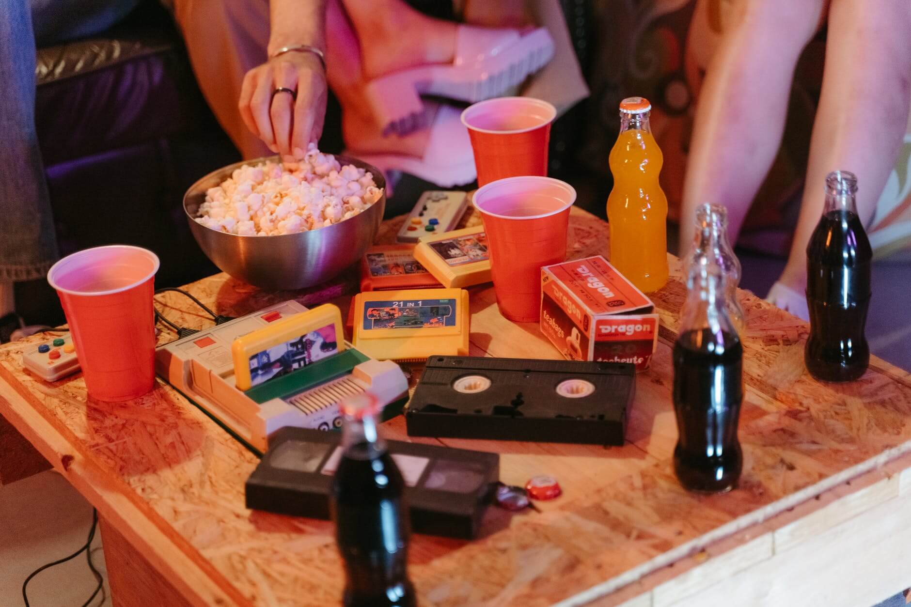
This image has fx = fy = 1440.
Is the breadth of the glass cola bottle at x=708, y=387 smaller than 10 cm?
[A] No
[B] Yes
B
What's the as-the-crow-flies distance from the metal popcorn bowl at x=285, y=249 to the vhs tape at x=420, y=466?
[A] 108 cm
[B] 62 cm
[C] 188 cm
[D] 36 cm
D
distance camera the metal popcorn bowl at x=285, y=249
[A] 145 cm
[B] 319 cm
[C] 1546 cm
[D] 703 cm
A
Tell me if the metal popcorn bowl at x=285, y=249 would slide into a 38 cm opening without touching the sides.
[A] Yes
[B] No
A
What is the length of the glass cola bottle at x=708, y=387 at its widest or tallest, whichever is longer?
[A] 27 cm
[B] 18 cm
B
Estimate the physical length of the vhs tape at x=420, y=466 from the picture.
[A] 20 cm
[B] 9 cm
A
